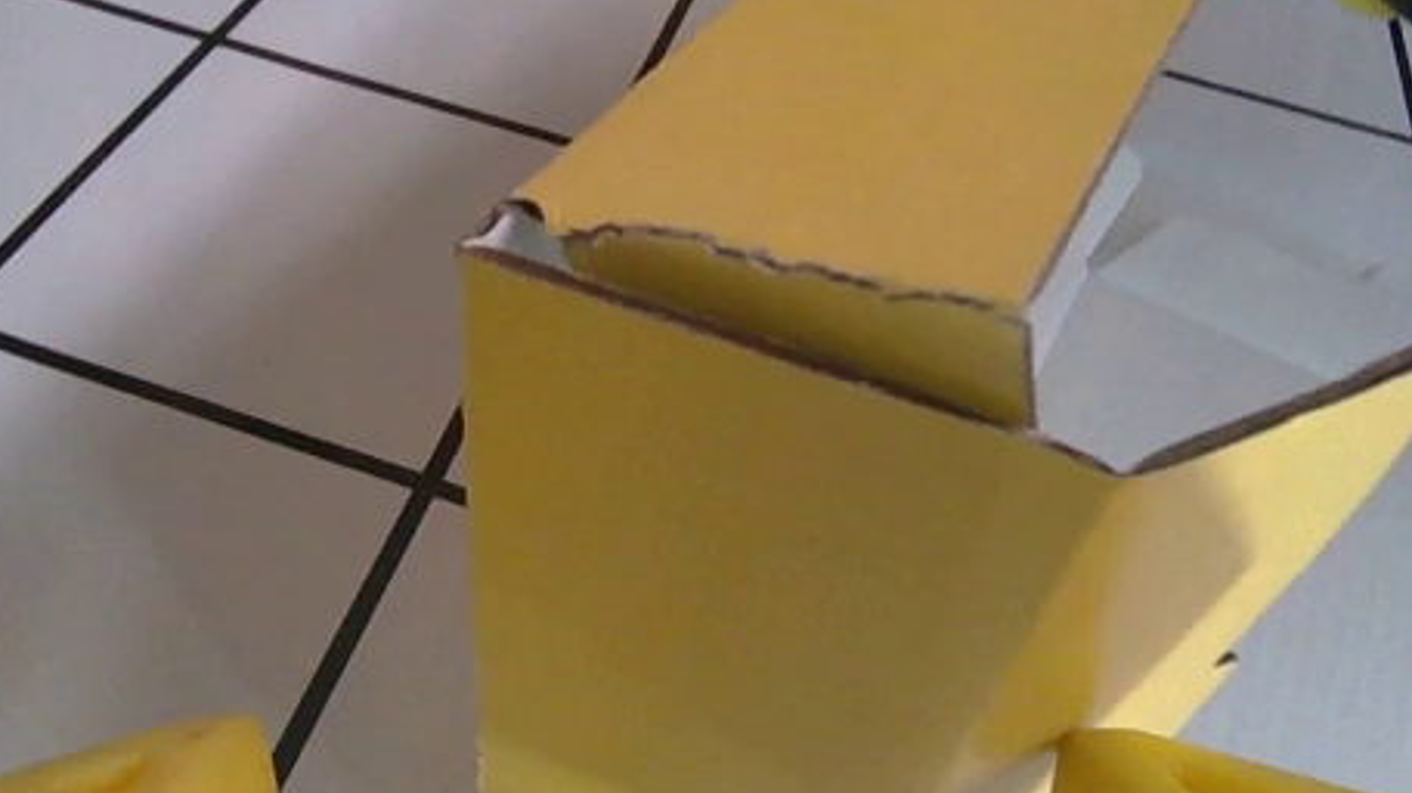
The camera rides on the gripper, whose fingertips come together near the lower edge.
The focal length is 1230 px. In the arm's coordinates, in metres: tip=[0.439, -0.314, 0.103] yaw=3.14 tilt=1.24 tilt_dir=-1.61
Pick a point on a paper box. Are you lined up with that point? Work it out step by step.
Paper box: at (803, 587)
Spot straight below the gripper: (660, 784)
Offset right in the picture: about 0.005 m
Offset up in the picture: about -0.001 m
Picture right, in the arm's axes = (cos(yaw), sin(yaw)) = (cos(3.14), sin(3.14)) = (-1.000, 0.002)
Picture up, in the arm's axes = (-sin(yaw), cos(yaw)) = (-0.002, -1.000)
Move = offset right * picture right + offset up * picture up = 0.005 * (-1.000, 0.002) + (-0.001) * (-0.002, -1.000) = (-0.005, 0.001) m
Target = tip + move = (0.439, -0.314) + (-0.005, 0.001) = (0.434, -0.313) m
Length of the move = sqrt((-0.005)^2 + 0.001^2) = 0.005 m
Lined up (within 0.02 m)? 0.005 < 0.02, so yes
